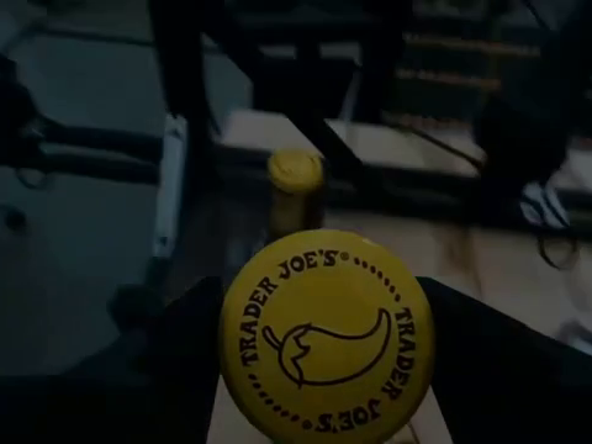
**Question:** I'd like the distance from the camera to the spot at column 148, row 88. Use cm. Tell me briefly.
**Answer:** Roughly 220 cm from the viewpoint.

**Question:** I need the actual distance from the spot at column 101, row 46 to the spot at column 45, row 59, not the on-screen one. Use cm. Tell me briefly.
**Answer:** Roughly 34 cm in a straight line.

**Question:** what is distance of the spot at column 101, row 46 to the camera
Use cm. Tell me briefly.
**Answer:** 250 cm, roughly.

**Question:** Depth to the spot at column 45, row 59, please. Use cm. Tell me briefly.
**Answer:** About 235 cm.

**Question:** Find the distance between the spot at column 485, row 149 and the camera. Use cm. Tell me briefly.
**Answer:** 46 cm from the camera.

**Question:** At what distance from the camera does the spot at column 22, row 286 appear? Use cm. Tell me briefly.
**Answer:** That's 132 cm.

**Question:** what depth is the spot at column 107, row 146 at
Use cm. Tell me briefly.
**Answer:** The spot at column 107, row 146 sits about 53 cm away.

**Question:** How far is the spot at column 432, row 289 from where the picture was taken? Use cm. Tell me briefly.
**Answer:** Somewhere near 10 cm.

